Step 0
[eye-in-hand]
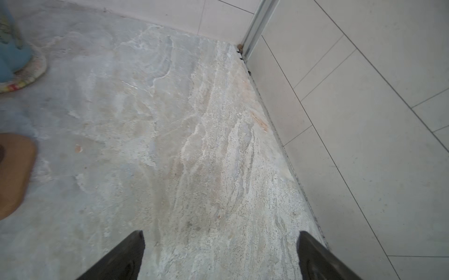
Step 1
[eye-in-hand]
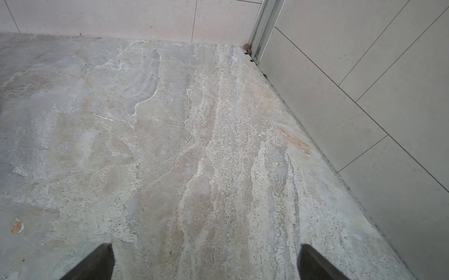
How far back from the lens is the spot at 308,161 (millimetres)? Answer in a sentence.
Its depth is about 270 mm.
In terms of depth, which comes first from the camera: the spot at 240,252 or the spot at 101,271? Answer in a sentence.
That would be the spot at 101,271.
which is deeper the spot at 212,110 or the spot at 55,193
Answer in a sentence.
The spot at 212,110 is the farther one.
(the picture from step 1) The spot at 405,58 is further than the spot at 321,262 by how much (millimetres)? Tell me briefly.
By about 178 mm.
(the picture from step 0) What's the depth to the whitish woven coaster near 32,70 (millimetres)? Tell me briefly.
Close to 216 mm.
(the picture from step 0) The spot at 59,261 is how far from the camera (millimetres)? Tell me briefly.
Roughly 150 mm from the viewpoint.
